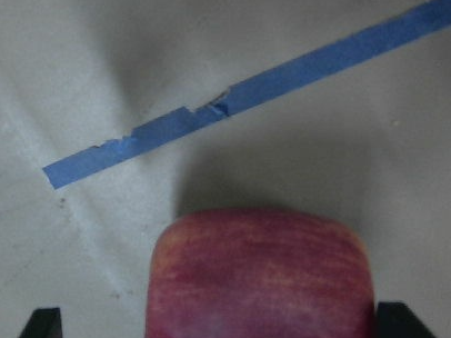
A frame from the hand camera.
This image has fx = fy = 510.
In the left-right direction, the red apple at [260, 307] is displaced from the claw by 0.011 m right.
